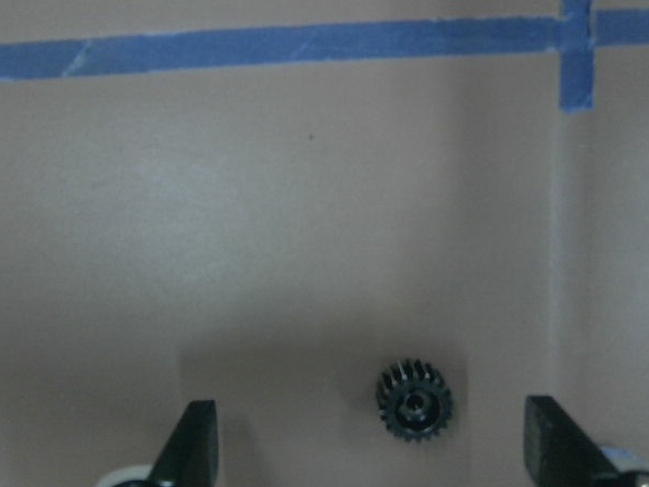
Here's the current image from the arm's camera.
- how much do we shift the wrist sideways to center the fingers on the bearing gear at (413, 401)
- 1.3 cm right
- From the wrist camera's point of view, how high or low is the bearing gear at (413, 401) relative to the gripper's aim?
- 0.6 cm up
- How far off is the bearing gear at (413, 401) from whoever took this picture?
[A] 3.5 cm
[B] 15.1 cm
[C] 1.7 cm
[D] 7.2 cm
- B
